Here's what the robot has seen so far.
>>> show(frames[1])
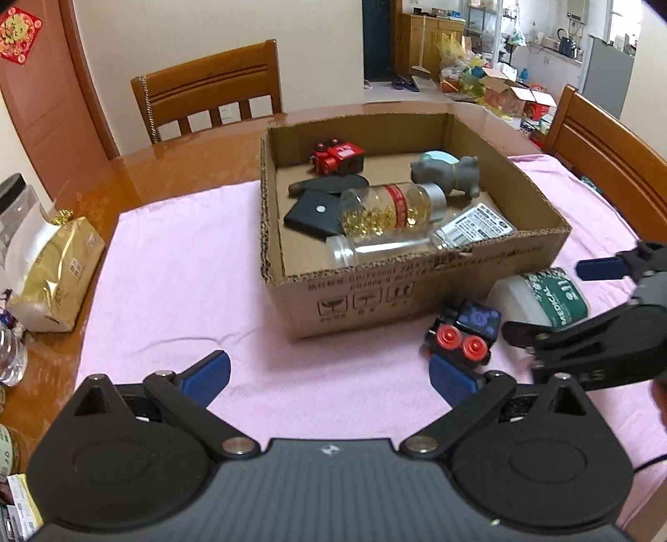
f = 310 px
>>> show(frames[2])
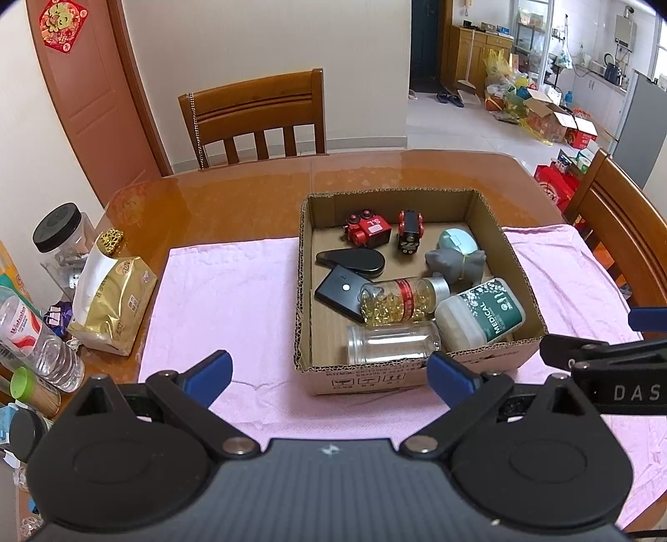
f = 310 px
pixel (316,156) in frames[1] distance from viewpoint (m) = 0.342
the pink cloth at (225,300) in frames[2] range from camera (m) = 0.392
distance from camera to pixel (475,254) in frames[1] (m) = 0.195
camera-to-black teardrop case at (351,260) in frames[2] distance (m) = 0.387
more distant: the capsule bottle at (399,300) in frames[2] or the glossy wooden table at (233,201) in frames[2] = glossy wooden table
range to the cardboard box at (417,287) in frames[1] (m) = 0.211
